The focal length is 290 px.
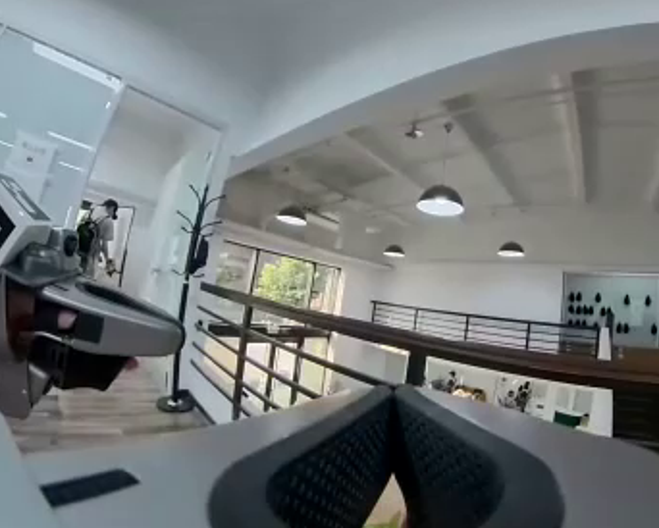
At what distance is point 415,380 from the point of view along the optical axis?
3.398ft

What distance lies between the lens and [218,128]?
2563 mm

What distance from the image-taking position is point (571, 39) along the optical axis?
0.688 metres

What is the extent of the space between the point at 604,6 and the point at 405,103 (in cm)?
105.7

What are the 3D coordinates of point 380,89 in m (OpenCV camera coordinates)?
(0.239, -0.932, 1.400)

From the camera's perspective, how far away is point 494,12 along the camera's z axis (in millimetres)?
943

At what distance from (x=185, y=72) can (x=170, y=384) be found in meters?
2.619

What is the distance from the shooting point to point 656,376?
44.0 centimetres

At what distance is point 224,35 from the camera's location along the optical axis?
2429mm

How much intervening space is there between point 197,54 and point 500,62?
8.565ft

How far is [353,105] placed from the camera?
1.567 meters

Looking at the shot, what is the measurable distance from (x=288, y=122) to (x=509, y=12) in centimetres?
163.5

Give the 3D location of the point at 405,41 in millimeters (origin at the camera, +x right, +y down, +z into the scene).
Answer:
(369, -1250, 1349)

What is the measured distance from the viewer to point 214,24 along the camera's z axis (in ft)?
7.677

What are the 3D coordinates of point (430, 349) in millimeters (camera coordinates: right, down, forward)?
(353, 314, 987)

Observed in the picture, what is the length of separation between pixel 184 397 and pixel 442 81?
2851 millimetres

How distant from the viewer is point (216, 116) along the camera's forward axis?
2534mm
